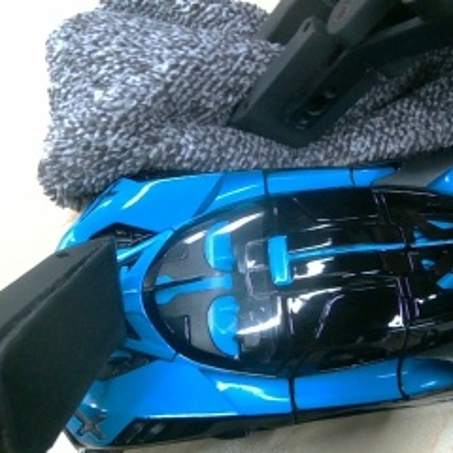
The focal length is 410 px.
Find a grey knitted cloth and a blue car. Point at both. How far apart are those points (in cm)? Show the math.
Grey knitted cloth: at (157, 61), depth ≈ 10.5 cm
Blue car: at (321, 282), depth ≈ 8.5 cm
Gap across the image ≈ 6.8 cm
Depth gap = 10.5 − 8.5 = 2.0 cm
Total distance = √(gap across the image² + depth gap²) = √(6.8² + 2.0²) = 7.1 cm
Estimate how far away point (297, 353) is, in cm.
8.5
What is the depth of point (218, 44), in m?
0.108
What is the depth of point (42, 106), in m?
0.150
